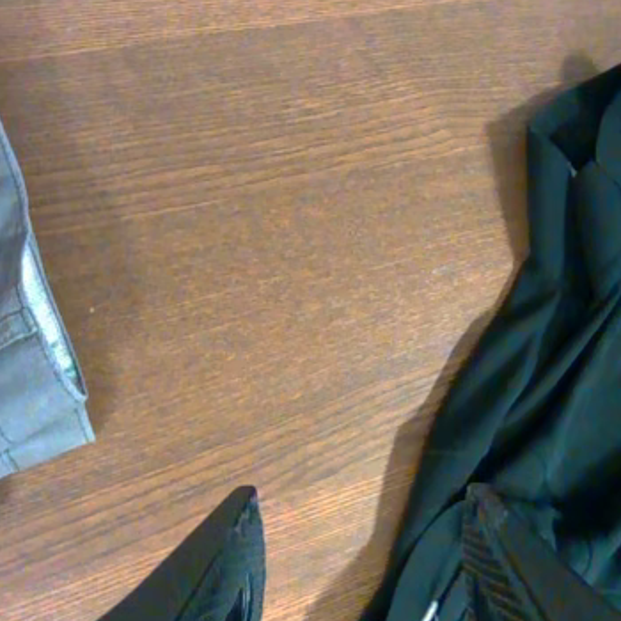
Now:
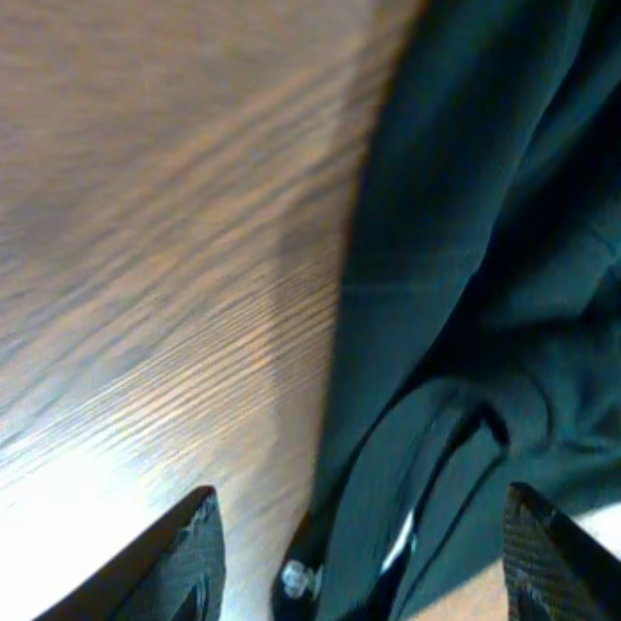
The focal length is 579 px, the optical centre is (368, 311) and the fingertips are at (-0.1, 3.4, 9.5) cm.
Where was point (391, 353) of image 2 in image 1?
[440, 487]
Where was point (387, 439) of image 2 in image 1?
[431, 540]
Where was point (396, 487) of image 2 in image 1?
[430, 580]
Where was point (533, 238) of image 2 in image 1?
[511, 457]
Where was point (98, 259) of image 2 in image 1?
[329, 424]
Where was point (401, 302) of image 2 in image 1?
[451, 460]
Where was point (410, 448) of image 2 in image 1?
[442, 554]
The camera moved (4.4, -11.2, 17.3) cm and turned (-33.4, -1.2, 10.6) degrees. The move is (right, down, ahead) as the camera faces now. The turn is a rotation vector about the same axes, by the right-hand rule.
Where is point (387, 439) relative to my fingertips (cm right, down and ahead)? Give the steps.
In image 1: (431, 540)
Lens distortion: small
With the camera's turn undone = (431, 540) rotated by (33.4, 1.2, -10.6) degrees = (449, 176)
Parallax in y = 176 − 439 = -263 px
Pixels from centre = 176 − 311 = -135 px
Depth = (focal length × move down − pixels from centre × move ahead) / parallax = (579 × (-11.2) − (-135) × 17.3) / (-263) = (-6484.8 − (-2335.5)) / (-263) = -4149.3 / (-263) = 15.8 cm
Right of the camera = (x − centre x) × depth / focal length = (387 − 368) × 15.8 / 579 = 0.5 cm
Down from the camera = (y − centre y) × depth / focal length = (439 − 311) × 15.8 / 579 = 3.5 cm
From the fingertips = (right, down, depth) − fingertips = (0.5, 3.5, 15.8) − (-0.1, 3.4, 9.5) = (0.6, 0.1, 6.3) cm
Would the fingertips close on that exact spot? no
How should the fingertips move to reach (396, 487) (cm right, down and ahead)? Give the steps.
In image 1: (430, 580)
Lens distortion: small
With the camera's turn undone = (430, 580) rotated by (33.4, 1.2, -10.6) degrees = (452, 211)
Parallax in y = 211 − 487 = -276 px
Pixels from centre = 211 − 311 = -100 px
Depth = (focal length × move down − pixels from centre × move ahead) / parallax = (579 × (-11.2) − (-100) × 17.3) / (-276) = (-6484.8 − (-1730)) / (-276) = -4754.8 / (-276) = 17.2 cm
Right of the camera = (x − centre x) × depth / focal length = (396 − 368) × 17.2 / 579 = 0.8 cm
Down from the camera = (y − centre y) × depth / focal length = (487 − 311) × 17.2 / 579 = 5.2 cm
From the fingertips = (right, down, depth) − fingertips = (0.8, 5.2, 17.2) − (-0.1, 3.4, 9.5) = (0.9, 1.8, 7.7) cm
Would the fingertips close on that exact spot? no
